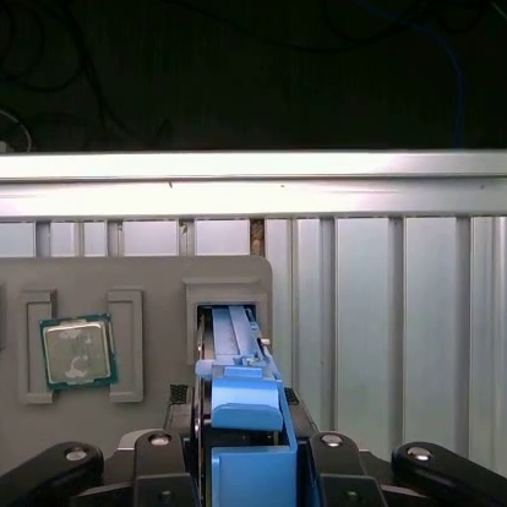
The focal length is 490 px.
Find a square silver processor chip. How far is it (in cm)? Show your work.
Position in the image: (77, 350)
Edge pixels: (75, 317), (81, 386)
Apparent span = sqrt((81 - 75)**2 + (386 - 317)**2) = 69 px
Physical span ~ 3.6 cm
Depth = focal length * physical span / apparent span = 490 * 3.6 / 69 = 25.6 cm
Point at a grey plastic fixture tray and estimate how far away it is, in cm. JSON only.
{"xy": [77, 274], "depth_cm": 26.1}
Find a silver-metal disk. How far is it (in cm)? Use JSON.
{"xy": [229, 334], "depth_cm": 18.7}
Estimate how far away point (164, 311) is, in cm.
26.4
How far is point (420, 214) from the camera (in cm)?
27.8
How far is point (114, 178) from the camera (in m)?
0.27
